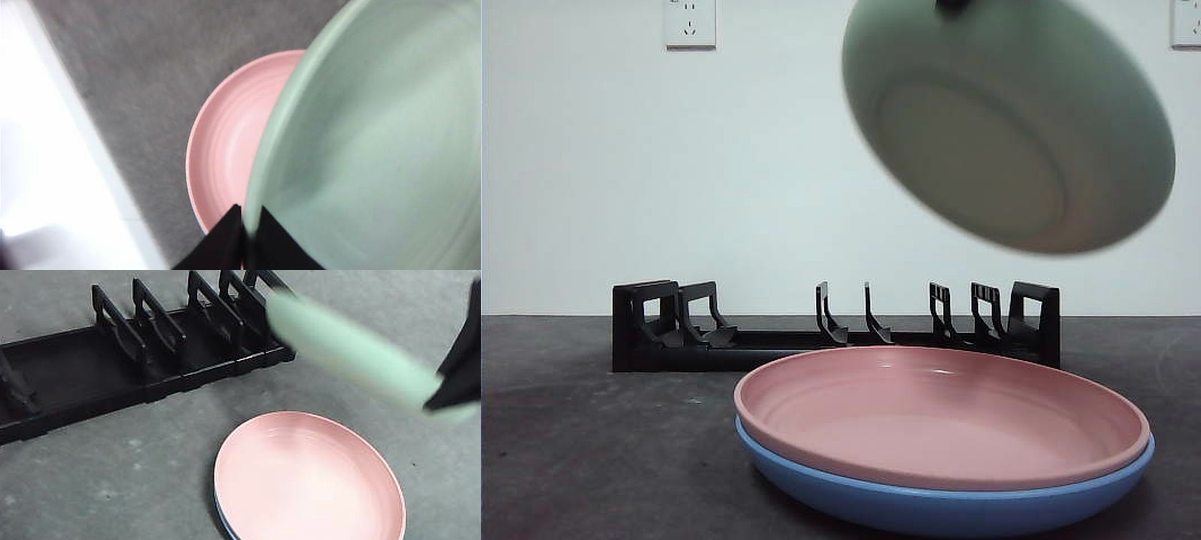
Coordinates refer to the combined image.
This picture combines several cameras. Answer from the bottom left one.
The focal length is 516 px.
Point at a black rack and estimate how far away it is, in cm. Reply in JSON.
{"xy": [81, 375], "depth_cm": 55.6}
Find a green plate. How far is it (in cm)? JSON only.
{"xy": [353, 352], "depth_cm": 45.4}
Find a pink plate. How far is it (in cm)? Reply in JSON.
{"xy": [308, 494], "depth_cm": 54.3}
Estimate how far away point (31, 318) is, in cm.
59.7
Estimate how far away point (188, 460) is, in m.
0.536
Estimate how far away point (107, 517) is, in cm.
46.9
